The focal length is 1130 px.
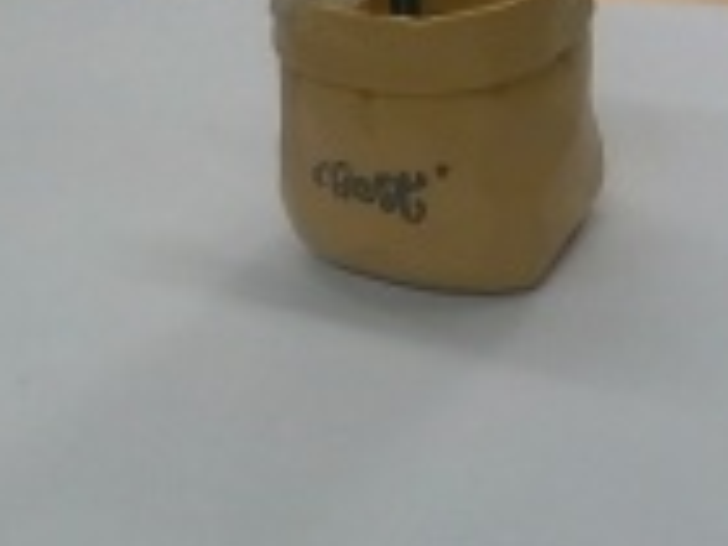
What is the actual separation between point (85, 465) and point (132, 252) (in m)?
0.091

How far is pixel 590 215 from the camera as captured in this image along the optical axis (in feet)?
1.024

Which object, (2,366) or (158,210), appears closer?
(2,366)

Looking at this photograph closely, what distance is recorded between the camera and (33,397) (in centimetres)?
28.2

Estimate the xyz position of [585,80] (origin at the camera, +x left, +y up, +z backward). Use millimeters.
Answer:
(-54, 47, -276)

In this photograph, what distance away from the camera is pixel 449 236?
27.6 centimetres

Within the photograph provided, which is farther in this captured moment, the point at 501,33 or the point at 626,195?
the point at 626,195

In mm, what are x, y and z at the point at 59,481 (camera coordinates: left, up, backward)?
(68, -47, -255)

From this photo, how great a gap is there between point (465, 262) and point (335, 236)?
0.118 ft

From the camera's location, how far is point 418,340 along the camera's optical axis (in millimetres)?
276

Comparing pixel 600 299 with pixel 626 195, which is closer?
pixel 600 299

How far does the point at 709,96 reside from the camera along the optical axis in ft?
1.176

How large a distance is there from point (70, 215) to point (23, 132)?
79 millimetres

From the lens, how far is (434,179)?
26.7 cm

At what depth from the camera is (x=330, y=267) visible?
309 millimetres

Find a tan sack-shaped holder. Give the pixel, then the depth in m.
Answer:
(439,132), 0.260 m

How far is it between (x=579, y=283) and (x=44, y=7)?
35.7 centimetres

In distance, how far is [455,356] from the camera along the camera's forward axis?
269mm
